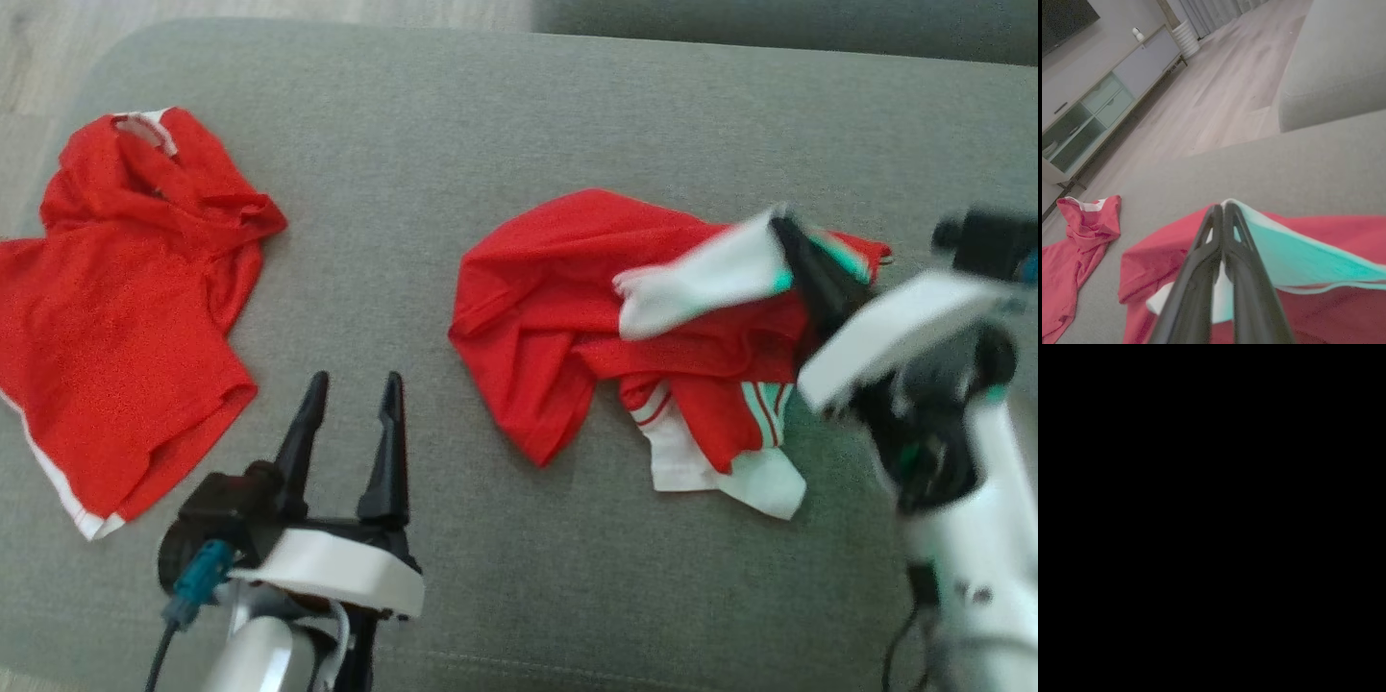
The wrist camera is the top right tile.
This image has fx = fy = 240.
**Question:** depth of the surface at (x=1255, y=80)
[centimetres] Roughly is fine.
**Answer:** 157 centimetres.

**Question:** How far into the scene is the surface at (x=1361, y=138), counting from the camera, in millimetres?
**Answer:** 274 millimetres.

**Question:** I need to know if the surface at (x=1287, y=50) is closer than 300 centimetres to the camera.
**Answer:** Yes.

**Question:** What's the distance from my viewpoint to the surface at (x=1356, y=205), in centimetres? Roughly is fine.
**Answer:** 21 centimetres.

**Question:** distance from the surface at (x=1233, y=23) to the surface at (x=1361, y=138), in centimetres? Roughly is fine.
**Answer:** 365 centimetres.

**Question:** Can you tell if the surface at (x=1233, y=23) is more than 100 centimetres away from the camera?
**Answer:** Yes.

